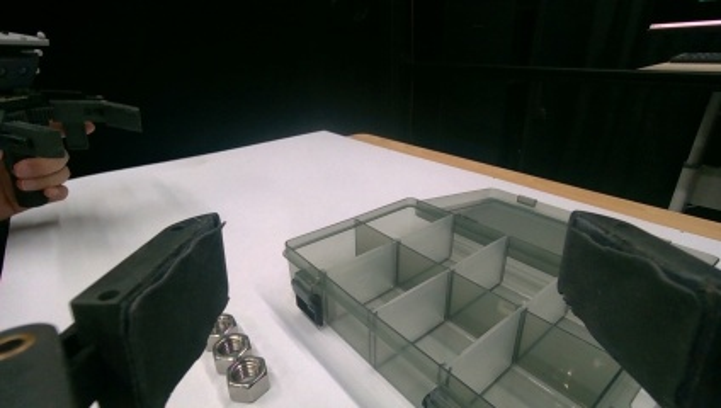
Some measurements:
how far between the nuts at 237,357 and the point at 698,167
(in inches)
It comes to 64.3 inches.
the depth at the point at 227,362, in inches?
8.0 inches from the camera.
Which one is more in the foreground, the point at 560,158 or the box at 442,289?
That's the box at 442,289.
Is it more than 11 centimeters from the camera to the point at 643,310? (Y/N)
N.
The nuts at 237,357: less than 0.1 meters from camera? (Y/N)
N.
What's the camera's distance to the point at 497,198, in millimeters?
Close to 409 millimeters.
